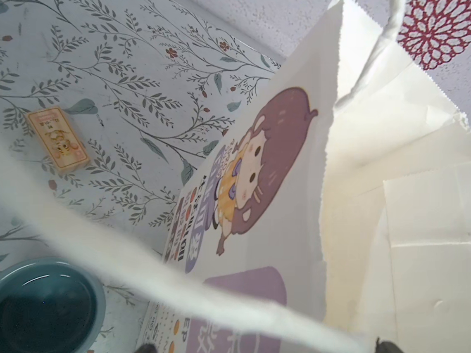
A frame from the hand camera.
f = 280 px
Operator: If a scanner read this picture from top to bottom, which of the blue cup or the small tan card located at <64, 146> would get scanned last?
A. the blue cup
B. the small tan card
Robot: A
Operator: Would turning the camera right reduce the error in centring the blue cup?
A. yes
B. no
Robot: B
